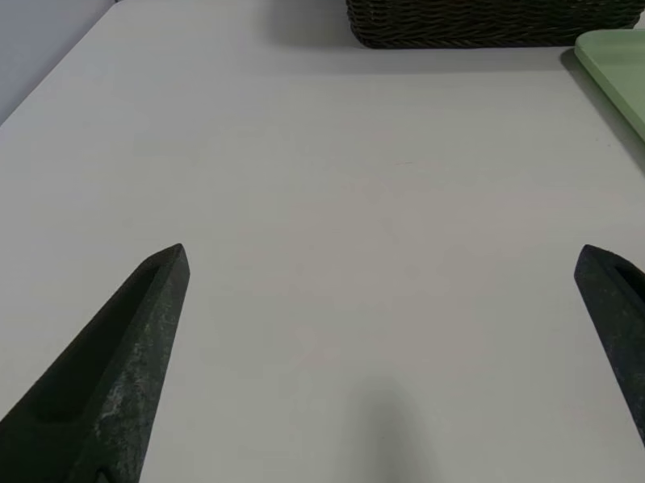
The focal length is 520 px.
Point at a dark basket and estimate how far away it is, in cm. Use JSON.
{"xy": [502, 19], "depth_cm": 41.1}
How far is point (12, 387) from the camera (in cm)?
21.4
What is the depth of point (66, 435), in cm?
7.0
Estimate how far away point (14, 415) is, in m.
0.07
